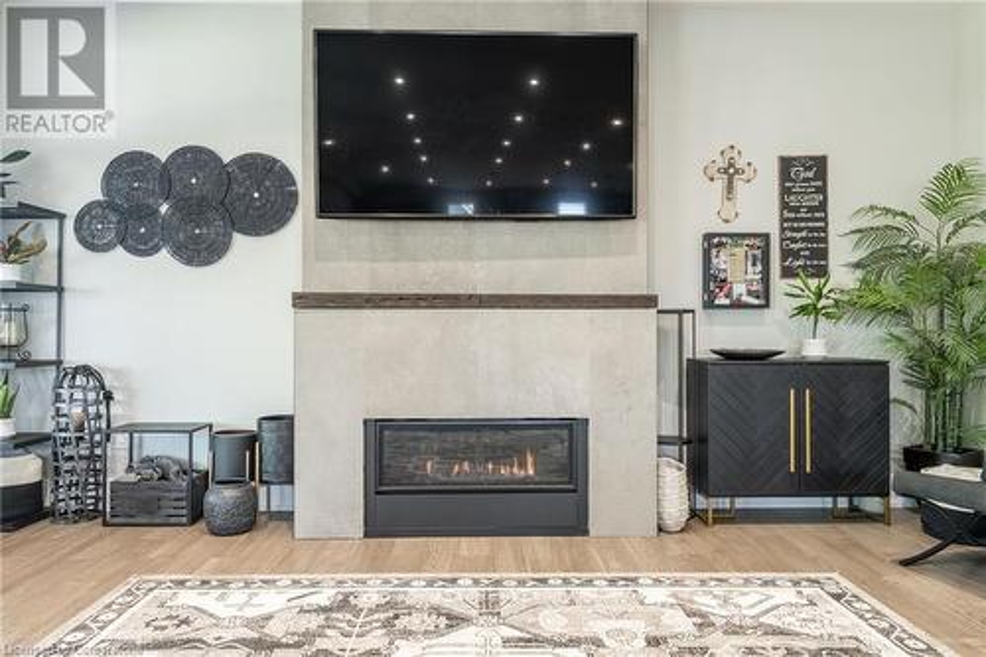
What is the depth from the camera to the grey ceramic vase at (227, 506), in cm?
361.1
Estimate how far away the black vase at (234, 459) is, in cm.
384.9
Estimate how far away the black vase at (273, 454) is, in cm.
379.9
